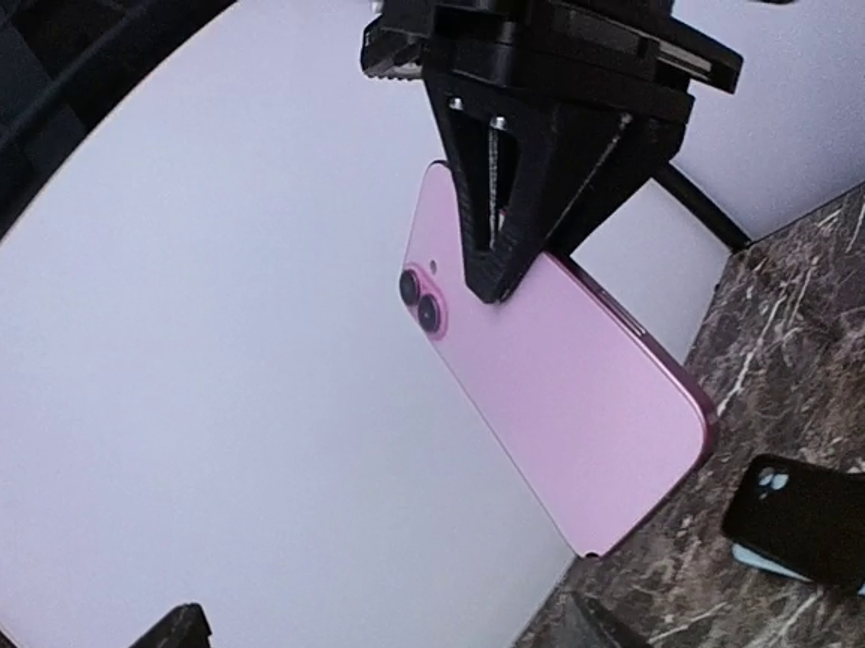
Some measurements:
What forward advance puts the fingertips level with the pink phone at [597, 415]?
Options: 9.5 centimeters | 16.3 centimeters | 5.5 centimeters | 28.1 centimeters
5.5 centimeters
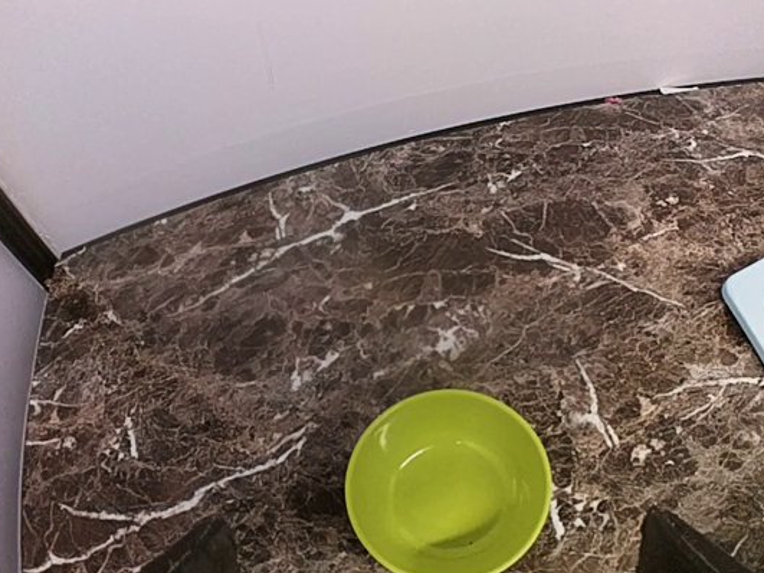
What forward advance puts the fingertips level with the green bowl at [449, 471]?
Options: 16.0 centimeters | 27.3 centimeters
16.0 centimeters
